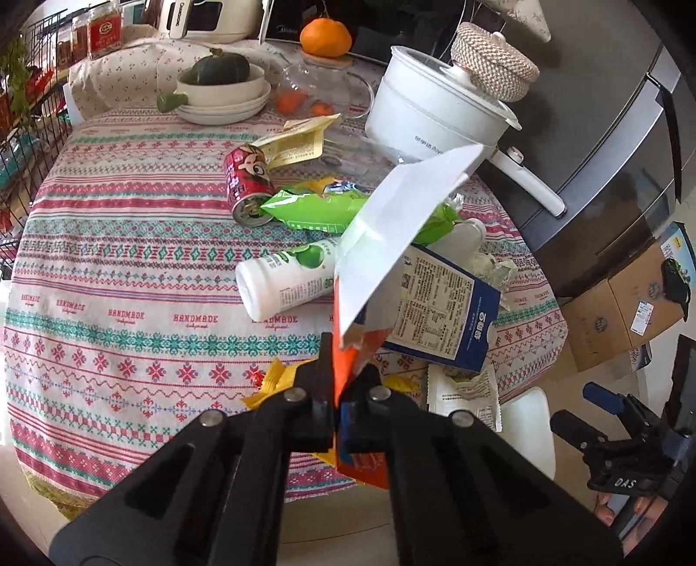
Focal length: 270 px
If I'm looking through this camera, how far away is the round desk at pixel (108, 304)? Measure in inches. The camera is 6.9 in from the round desk at pixel (108, 304).
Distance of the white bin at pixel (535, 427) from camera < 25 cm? no
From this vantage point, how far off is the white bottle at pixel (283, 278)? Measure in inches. Looks like 7.8 in.
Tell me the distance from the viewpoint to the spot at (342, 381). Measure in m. Somewhere near 0.087 m.
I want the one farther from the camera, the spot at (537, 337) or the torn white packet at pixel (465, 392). Farther: the spot at (537, 337)
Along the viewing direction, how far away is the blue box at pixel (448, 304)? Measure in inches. Depth: 8.7 in.
